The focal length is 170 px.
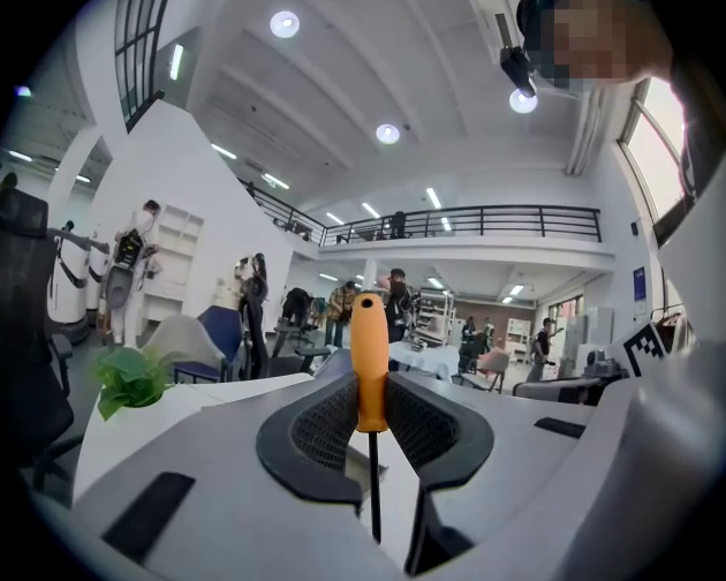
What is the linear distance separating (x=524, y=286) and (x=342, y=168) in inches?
266.40

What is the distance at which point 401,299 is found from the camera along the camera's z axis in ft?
6.683

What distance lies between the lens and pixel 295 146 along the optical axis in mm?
4449

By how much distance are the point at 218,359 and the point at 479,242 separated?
12.515 ft

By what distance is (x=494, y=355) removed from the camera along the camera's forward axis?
1851 millimetres

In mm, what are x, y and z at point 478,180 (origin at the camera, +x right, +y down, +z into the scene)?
(2896, -2769, 3439)

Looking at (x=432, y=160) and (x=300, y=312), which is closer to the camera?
(x=300, y=312)

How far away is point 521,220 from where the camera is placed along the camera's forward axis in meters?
2.634

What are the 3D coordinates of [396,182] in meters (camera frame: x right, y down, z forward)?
(0.995, -3.191, 4.604)

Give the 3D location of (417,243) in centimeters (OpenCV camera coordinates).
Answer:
(115.5, -98.9, 351.2)

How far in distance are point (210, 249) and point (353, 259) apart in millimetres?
3407

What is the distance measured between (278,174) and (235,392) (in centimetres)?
767.2

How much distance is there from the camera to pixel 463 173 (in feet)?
11.527

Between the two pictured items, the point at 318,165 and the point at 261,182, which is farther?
the point at 261,182

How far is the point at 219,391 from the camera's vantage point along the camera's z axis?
384 mm

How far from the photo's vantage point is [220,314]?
120.8 centimetres

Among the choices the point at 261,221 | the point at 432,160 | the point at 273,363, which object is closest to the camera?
the point at 273,363

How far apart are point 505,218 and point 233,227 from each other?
523.0cm

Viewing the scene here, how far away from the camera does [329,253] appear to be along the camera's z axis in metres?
5.248

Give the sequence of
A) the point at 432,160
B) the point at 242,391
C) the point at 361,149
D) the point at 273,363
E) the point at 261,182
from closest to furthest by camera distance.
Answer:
the point at 242,391 < the point at 273,363 < the point at 432,160 < the point at 361,149 < the point at 261,182

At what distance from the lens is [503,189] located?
3080 mm

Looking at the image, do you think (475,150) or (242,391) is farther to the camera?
(475,150)

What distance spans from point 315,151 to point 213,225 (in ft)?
14.098
